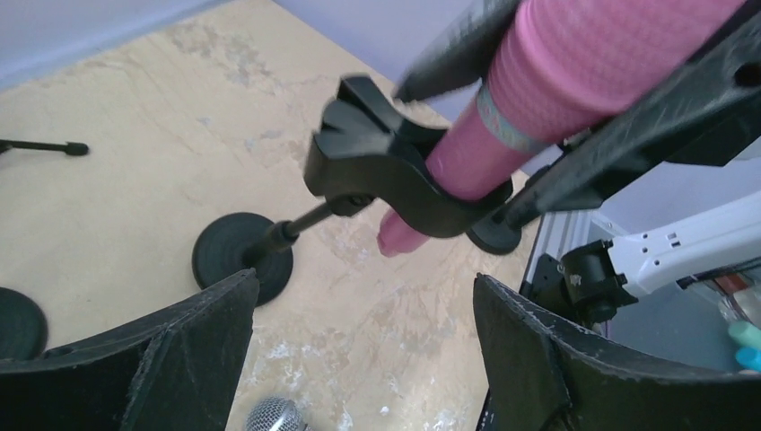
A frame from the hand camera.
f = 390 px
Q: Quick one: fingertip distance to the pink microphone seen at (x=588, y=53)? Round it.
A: 4 inches.
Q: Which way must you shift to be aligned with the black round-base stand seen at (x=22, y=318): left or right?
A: Left.
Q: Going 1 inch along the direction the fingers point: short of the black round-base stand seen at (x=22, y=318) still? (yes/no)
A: Yes.
